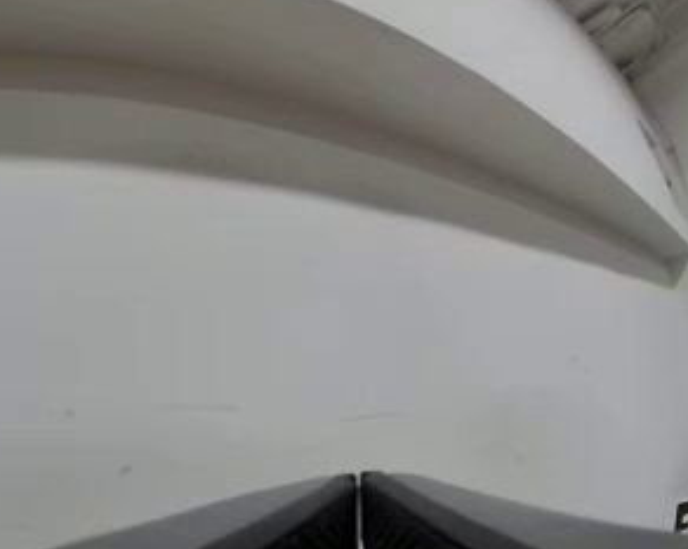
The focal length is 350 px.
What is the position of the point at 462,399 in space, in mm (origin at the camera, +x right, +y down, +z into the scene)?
(170, 177, 470)

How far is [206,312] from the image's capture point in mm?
340

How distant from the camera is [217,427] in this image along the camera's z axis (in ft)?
0.995

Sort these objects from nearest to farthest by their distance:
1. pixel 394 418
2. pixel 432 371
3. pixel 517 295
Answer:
pixel 394 418 → pixel 432 371 → pixel 517 295

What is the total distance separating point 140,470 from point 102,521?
0.184 ft

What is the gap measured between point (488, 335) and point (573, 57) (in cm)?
117.2

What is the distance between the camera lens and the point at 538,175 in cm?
73.2

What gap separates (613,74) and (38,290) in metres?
2.688

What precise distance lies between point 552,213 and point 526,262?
0.258 metres

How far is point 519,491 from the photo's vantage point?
18.29 inches

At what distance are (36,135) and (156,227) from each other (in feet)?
0.587

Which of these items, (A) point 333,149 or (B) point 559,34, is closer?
(A) point 333,149

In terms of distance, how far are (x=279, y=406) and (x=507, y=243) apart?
1.794 feet

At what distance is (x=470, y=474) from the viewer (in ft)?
1.404

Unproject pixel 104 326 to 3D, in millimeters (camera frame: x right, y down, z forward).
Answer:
(-219, 44, 286)

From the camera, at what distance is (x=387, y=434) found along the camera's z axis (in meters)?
0.391

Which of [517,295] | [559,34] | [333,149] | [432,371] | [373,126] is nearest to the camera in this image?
[432,371]

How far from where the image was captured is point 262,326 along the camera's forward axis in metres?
0.365

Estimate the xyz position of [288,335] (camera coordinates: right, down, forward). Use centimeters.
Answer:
(-6.0, 6.6, 37.5)

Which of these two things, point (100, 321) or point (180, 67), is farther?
point (180, 67)

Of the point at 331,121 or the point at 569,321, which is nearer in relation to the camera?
the point at 331,121

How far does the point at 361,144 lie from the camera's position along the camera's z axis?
0.543 metres

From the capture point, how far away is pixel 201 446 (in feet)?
0.950
